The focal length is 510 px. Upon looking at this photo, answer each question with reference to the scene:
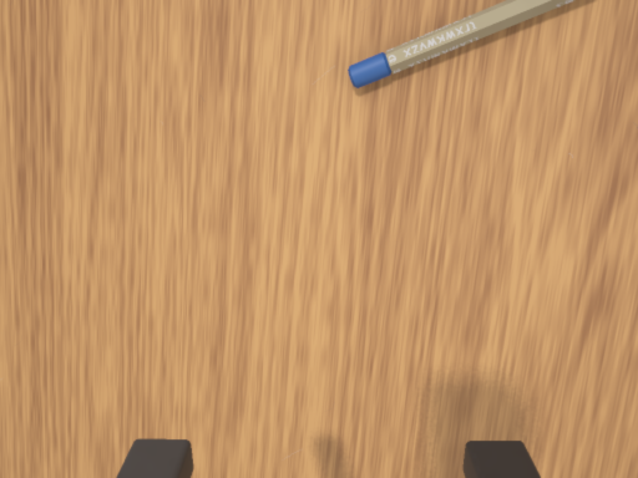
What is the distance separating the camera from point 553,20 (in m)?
0.164

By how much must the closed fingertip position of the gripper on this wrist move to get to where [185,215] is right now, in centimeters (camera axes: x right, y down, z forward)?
(-5.6, -4.7, 12.0)

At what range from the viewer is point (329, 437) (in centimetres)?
20.7

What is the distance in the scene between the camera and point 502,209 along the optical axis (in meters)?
0.177

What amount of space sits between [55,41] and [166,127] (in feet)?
0.203

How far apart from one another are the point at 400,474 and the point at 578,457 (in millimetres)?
65

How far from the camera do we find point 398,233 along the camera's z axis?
188mm

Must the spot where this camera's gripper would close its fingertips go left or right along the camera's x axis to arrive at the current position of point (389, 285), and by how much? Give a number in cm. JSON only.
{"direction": "right", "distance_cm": 2.5}

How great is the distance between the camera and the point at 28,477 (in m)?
0.254

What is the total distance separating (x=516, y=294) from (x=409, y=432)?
6.8cm

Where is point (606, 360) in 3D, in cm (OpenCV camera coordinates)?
(9.9, 4.2, 17.5)

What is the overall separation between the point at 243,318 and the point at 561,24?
155 mm

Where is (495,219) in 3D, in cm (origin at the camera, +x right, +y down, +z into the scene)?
(6.1, -0.7, 17.8)

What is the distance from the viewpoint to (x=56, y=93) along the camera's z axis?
0.217 meters

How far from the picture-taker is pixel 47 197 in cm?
22.6

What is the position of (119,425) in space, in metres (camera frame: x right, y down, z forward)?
(-0.092, 0.085, 0.234)

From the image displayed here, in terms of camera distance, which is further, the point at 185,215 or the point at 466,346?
the point at 185,215

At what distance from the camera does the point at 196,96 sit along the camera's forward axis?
200 millimetres

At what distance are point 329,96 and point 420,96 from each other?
3.3 cm

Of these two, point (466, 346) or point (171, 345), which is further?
point (171, 345)

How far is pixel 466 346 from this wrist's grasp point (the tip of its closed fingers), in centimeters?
11.1

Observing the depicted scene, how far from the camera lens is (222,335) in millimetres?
213

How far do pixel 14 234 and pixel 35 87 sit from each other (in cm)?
6.7
